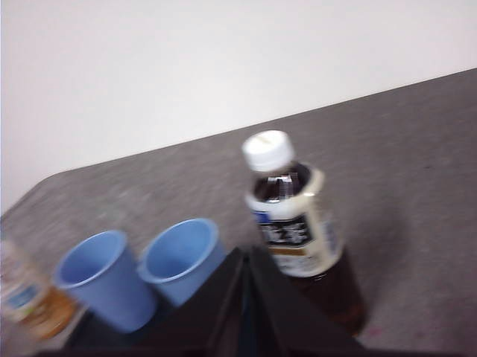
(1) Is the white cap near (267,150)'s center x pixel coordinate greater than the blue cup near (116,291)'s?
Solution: yes
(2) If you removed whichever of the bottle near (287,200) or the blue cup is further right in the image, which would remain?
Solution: the blue cup
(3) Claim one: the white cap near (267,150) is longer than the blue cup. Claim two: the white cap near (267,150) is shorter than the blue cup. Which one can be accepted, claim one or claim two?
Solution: claim two
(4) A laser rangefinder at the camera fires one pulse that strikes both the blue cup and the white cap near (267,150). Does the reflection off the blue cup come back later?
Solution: yes
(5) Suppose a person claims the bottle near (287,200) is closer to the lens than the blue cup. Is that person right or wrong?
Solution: right
